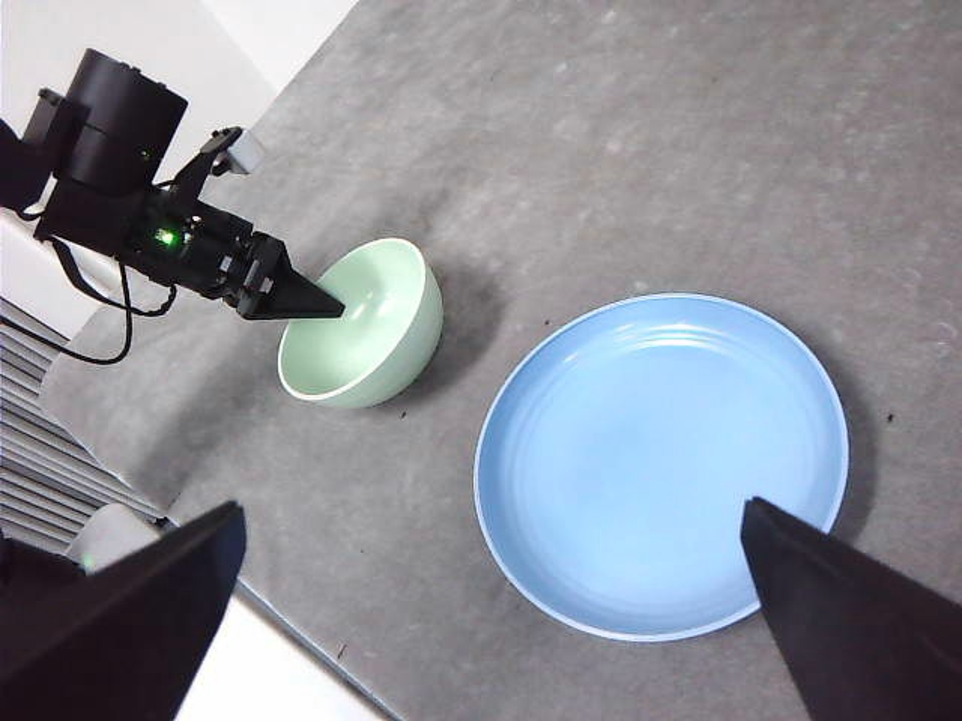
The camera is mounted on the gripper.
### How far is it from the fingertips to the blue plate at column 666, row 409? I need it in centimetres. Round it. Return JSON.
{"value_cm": 28}

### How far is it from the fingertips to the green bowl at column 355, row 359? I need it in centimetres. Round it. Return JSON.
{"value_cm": 42}

